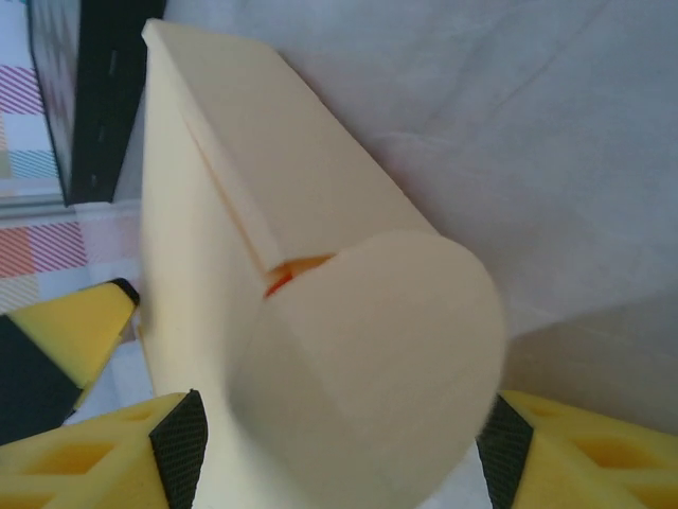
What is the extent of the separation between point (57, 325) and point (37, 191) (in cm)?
69.8

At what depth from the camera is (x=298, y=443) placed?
75 mm

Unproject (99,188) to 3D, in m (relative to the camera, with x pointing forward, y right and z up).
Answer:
(0.388, -0.221, 0.064)

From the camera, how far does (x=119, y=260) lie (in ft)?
1.488

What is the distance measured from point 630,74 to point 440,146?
39 mm

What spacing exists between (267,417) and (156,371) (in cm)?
12.6

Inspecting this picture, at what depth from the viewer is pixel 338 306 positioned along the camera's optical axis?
6.9cm

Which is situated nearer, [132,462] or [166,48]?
[132,462]

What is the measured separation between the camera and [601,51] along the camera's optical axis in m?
0.069

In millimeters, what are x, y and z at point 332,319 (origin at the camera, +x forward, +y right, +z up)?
(68, 0, -10)

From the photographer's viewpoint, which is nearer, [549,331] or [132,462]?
[132,462]

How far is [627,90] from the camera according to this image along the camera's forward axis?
0.067 meters

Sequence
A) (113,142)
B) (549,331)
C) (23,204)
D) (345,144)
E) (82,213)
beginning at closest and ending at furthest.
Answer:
(549,331) < (345,144) < (113,142) < (82,213) < (23,204)

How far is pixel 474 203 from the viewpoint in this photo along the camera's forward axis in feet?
0.306

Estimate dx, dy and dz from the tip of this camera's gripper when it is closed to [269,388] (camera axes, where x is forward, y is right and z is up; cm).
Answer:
(-1.3, -1.4, 1.0)

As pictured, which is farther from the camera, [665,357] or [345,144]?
[345,144]

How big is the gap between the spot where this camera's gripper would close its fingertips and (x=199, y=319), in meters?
0.046

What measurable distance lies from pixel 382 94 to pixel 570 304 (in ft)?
0.224

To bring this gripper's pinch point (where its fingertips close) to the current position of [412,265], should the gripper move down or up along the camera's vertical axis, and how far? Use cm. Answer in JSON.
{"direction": "up", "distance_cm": 3.3}

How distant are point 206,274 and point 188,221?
1.8cm

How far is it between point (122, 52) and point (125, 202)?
17.0 cm

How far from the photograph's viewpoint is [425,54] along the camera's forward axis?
9.7 cm

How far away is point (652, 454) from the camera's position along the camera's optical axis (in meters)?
0.062

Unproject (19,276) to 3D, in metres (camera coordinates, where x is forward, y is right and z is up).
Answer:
(0.681, -0.519, -0.033)

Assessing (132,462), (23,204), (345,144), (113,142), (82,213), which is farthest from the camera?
(23,204)

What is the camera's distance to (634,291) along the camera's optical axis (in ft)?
0.233

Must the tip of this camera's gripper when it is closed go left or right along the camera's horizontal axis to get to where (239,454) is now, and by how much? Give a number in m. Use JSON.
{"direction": "left", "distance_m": 0.024}
